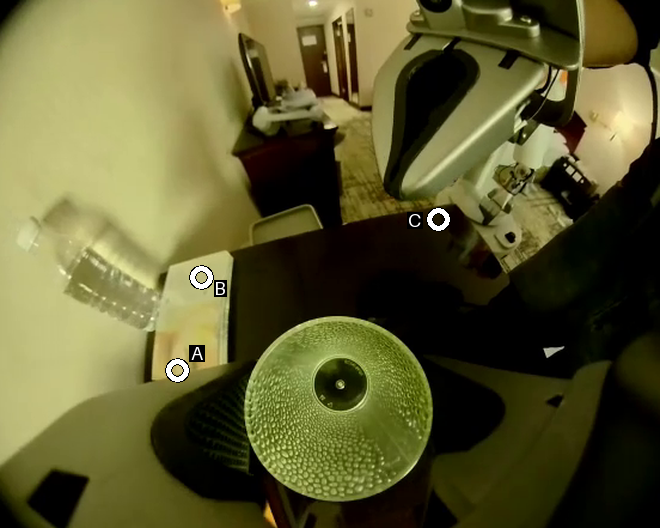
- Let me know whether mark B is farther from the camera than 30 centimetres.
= No.
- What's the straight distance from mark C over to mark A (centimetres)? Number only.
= 41.4
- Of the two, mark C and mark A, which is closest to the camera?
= mark A
